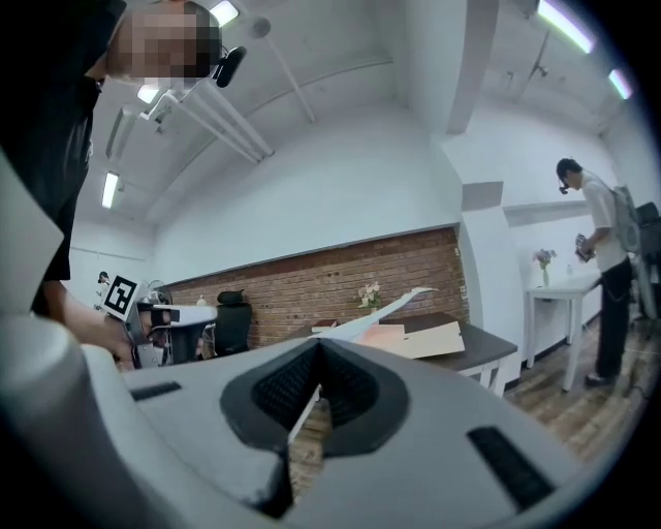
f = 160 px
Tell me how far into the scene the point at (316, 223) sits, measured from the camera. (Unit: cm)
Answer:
133.4 cm
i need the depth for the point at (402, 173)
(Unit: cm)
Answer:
115.5 cm
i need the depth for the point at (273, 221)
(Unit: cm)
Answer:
148.0 cm
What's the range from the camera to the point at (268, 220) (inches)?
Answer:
59.1 in
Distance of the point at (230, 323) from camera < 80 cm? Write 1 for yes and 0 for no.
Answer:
0
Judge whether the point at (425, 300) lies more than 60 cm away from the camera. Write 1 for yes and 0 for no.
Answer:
1
